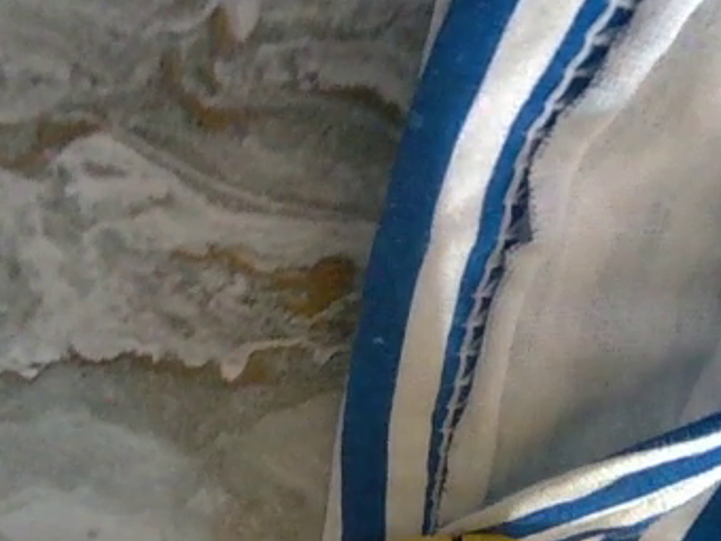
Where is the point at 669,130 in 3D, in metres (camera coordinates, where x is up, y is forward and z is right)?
(0.013, 0.073, 0.028)

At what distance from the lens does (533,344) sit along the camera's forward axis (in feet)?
0.269

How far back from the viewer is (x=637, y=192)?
77 mm

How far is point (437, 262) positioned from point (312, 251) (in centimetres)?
1.3

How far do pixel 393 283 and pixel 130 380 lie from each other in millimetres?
27

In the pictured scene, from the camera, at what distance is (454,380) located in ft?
0.258

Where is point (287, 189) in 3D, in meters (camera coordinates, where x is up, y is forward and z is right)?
(0.007, 0.075, -0.006)

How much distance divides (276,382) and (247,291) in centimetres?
1.1

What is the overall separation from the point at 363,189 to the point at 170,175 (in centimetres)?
1.7

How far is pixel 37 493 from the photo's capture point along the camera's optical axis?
0.277 ft

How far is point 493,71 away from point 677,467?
0.047 m

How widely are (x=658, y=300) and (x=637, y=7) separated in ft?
0.099

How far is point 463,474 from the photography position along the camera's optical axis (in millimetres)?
85

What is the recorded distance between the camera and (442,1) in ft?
0.214

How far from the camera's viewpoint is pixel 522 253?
0.077m

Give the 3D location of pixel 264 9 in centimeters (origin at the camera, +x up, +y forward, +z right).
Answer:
(2.1, 6.7, -0.8)

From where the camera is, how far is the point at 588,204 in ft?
0.251

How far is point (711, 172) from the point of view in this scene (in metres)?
0.076
